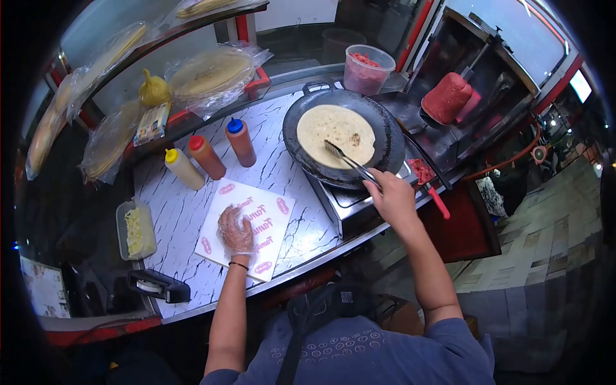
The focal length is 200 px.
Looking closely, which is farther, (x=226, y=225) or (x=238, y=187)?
(x=238, y=187)

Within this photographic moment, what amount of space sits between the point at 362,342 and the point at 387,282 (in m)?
1.490

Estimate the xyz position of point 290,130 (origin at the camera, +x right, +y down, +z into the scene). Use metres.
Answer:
(-0.062, -0.177, 0.477)

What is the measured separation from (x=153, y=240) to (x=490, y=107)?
4.203ft

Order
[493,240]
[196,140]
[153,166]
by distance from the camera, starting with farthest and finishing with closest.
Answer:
[493,240], [153,166], [196,140]

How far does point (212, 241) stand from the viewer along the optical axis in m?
0.520

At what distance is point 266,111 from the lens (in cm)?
68.5

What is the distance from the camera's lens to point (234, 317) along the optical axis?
37.3cm

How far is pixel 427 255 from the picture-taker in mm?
328

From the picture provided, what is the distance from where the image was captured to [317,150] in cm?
47.4

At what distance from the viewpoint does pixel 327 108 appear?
531 mm

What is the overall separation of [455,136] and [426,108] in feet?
0.822

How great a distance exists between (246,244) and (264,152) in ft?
1.030

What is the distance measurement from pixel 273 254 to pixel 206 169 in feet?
1.034

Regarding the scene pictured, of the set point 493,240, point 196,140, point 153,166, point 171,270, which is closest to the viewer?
point 196,140

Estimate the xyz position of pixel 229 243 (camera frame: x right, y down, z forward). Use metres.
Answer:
(-0.224, 0.114, 0.472)

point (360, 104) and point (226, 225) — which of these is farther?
point (360, 104)

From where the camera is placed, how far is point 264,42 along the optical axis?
675 millimetres

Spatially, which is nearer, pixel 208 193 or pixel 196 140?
pixel 196 140

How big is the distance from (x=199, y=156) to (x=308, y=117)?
0.309 meters

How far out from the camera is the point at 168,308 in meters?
0.433

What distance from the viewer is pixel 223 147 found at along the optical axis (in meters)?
0.630

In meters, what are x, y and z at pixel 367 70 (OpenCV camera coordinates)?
(0.212, -0.526, 0.659)
